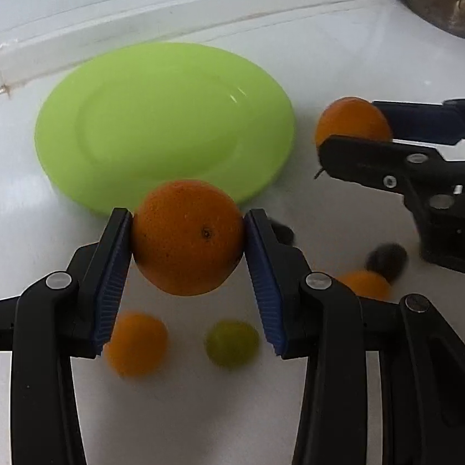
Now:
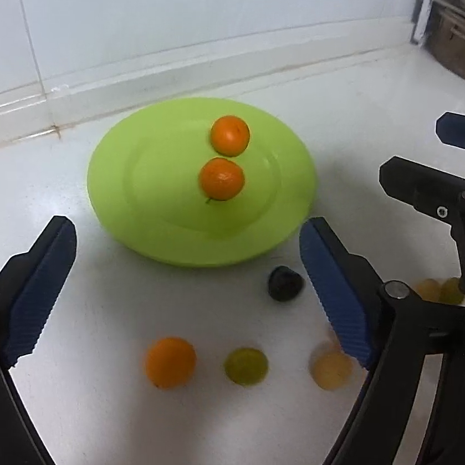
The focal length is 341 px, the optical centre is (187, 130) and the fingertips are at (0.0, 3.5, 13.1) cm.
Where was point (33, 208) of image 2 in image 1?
out of view
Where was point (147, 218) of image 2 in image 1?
[109, 176]
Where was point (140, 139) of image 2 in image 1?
[97, 93]
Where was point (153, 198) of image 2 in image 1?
[115, 156]
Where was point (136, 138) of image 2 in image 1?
[93, 93]
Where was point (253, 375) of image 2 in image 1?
[241, 354]
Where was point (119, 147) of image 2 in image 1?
[75, 103]
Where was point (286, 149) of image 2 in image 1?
[260, 95]
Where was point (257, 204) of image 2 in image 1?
[232, 154]
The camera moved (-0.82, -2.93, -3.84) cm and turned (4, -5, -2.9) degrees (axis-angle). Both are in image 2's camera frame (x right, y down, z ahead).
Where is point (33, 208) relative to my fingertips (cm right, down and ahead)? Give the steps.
In image 1: out of view, so can't triangulate
Depth by eye ≈ 30.6 cm
Right of the camera ≈ -15.2 cm
Down from the camera ≈ 7.7 cm
From the fingertips = (right, down, depth) - fingertips = (-15.2, 7.7, 30.6) - (0.0, 3.5, 13.1) = (-15.2, 4.2, 17.5) cm
Between the fingers? no
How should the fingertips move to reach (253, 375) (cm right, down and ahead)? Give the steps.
In image 1: (241, 354)
Lens distortion: too large to triangulate
Depth by eye ≈ 17.5 cm
Right of the camera ≈ 4.2 cm
Down from the camera ≈ 15.8 cm
From the fingertips = (right, down, depth) - fingertips = (4.2, 15.8, 17.5) - (0.0, 3.5, 13.1) = (4.2, 12.3, 4.4) cm
Between the fingers? no
